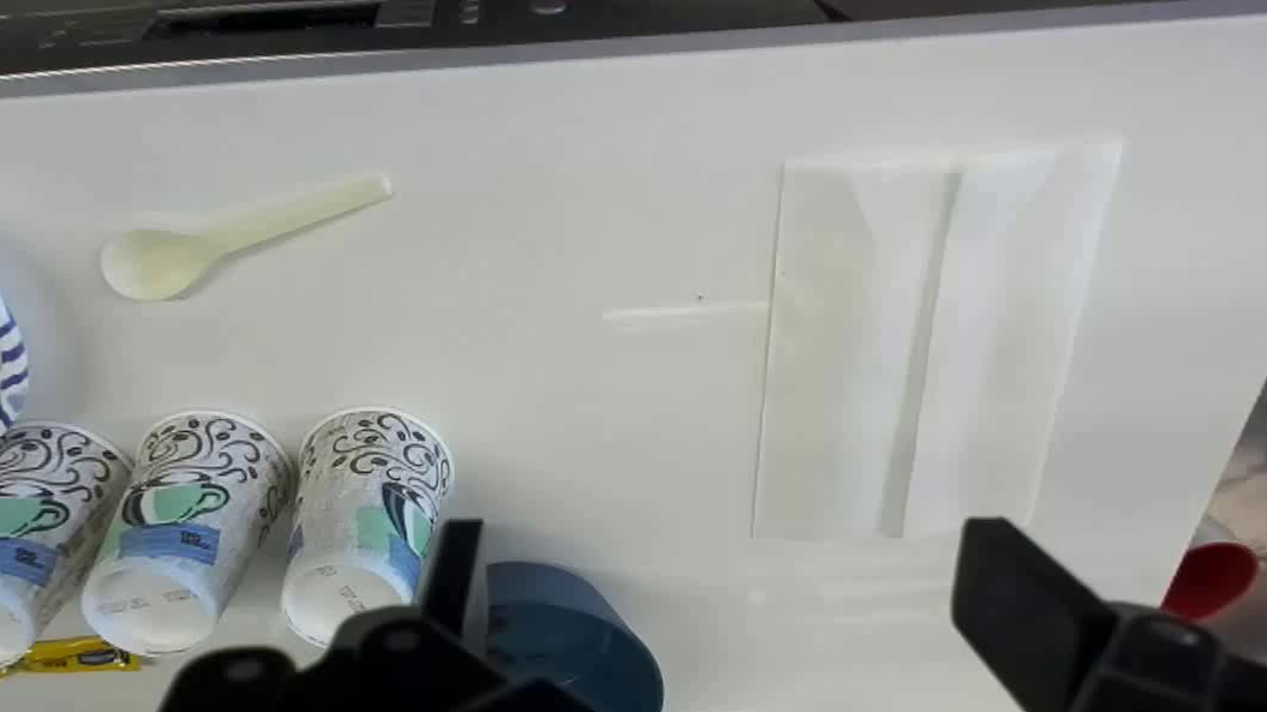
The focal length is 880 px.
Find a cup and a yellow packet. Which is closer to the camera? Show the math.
Cup: at (210, 488), depth ~ 45.2 cm
Yellow packet: at (60, 656), depth ~ 59.5 cm
Depths: 45.2 < 59.5
Closer: cup
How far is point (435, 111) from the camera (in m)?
0.404
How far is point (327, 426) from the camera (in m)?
0.495
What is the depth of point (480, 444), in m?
0.513
